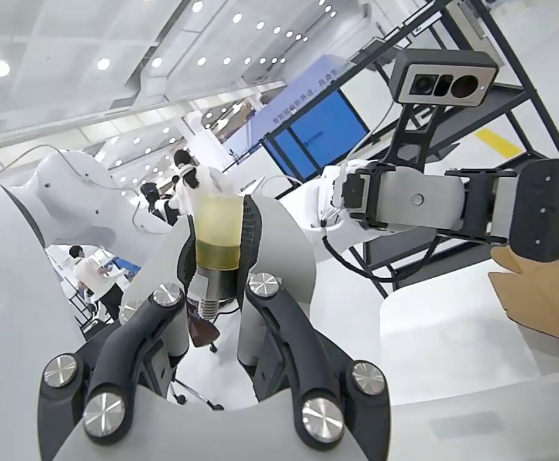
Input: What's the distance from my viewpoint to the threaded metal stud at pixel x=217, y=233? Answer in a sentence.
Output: In camera coordinates, the threaded metal stud at pixel x=217, y=233 has a depth of 12 cm.
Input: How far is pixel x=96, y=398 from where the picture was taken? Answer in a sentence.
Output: Relative to the camera, pixel x=96, y=398 sits at a depth of 6 cm.
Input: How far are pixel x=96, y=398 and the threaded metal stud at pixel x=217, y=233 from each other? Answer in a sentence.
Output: Pixel x=96, y=398 and the threaded metal stud at pixel x=217, y=233 sit about 7 cm from each other.
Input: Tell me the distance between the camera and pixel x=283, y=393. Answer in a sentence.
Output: Pixel x=283, y=393 appears at a camera distance of 7 cm.
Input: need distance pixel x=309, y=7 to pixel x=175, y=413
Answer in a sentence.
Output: The direct distance between pixel x=309, y=7 and pixel x=175, y=413 works out to 647 cm.
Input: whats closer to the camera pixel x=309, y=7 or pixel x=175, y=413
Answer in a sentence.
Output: Out of pixel x=309, y=7 and pixel x=175, y=413, closest to the camera is pixel x=175, y=413.
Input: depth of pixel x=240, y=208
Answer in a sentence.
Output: The distance from the camera to pixel x=240, y=208 comes out to 12 cm.
